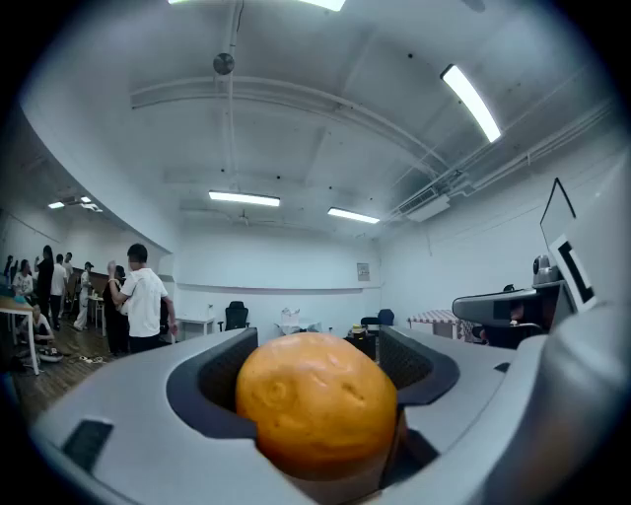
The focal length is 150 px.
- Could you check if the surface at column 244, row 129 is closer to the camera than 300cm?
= Yes.
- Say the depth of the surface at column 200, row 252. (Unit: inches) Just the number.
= 130.2
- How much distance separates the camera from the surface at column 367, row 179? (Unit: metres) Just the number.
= 3.010
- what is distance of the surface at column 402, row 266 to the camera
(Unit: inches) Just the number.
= 161.9
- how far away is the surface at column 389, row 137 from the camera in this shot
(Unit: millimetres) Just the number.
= 1969
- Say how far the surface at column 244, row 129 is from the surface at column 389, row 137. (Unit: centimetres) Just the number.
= 237.7
